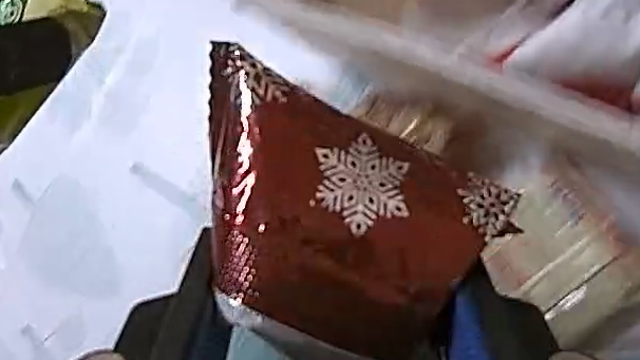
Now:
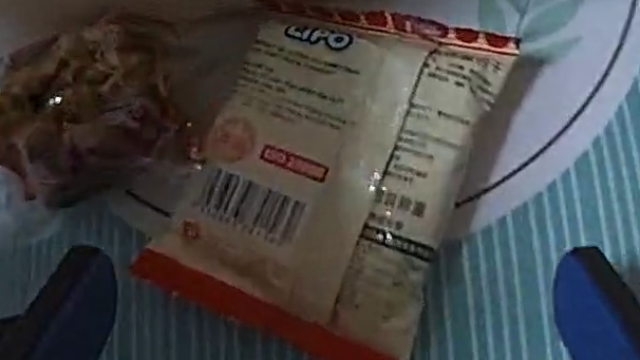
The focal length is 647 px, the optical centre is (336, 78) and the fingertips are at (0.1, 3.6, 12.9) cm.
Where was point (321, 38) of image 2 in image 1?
[564, 205]
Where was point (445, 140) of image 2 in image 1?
[594, 311]
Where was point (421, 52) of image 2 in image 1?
[610, 255]
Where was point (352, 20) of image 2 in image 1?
[588, 205]
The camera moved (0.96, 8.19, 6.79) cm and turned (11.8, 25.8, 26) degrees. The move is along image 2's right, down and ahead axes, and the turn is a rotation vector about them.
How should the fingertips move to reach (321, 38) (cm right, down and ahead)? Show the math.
In image 1: (564, 205)
Lens distortion: large, but it has little effect on this depth
With the camera's turn undone = (564, 205) rotated by (-11.8, -25.8, -26) degrees = (337, 286)
Shift in y = 286 − 38 = 248 px
Pixels from centre = 286 − 78 = 208 px
Depth = (focal length × move down − pixels from centre × move ahead) ÷ shift = (647 × 8.19 − 208 × 6.79) ÷ 248 = (5298.93 − 1412.32) ÷ 248 = 3886.61 ÷ 248 = 15.7 cm
Right of the camera = (x − centre x) × depth ÷ focal length = (321 − 336) × 15.7 ÷ 647 = -0.4 cm
Down from the camera = (y − centre y) × depth ÷ focal length = (38 − 78) × 15.7 ÷ 647 = -1.0 cm
Offset = (right, down, depth) − fingertips = (-0.4, -1.0, 15.7) − (0.1, 3.6, 12.9) = (-0.5, -4.6, 2.8) cm
Between the fingers? no
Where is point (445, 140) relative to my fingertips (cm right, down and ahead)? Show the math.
In image 1: (594, 311)
Lens distortion: large, but it has little effect on this depth
With the camera's turn undone = (594, 311) rotated by (-11.8, -25.8, -26) degrees = (408, 364)
Shift in y = 364 − 140 = 224 px
Pixels from centre = 364 − 78 = 286 px
Depth = (focal length × move down − pixels from centre × move ahead) ÷ shift = (647 × 8.19 − 286 × 6.79) ÷ 224 = (5298.93 − 1941.94) ÷ 224 = 3356.99 ÷ 224 = 15.0 cm
Right of the camera = (x − centre x) × depth ÷ focal length = (445 − 336) × 15.0 ÷ 647 = 2.5 cm
Down from the camera = (y − centre y) × depth ÷ focal length = (140 − 78) × 15.0 ÷ 647 = 1.4 cm
Offset = (right, down, depth) − fingertips = (2.5, 1.4, 15.0) − (0.1, 3.6, 12.9) = (2.4, -2.2, 2.1) cm
Between the fingers? no
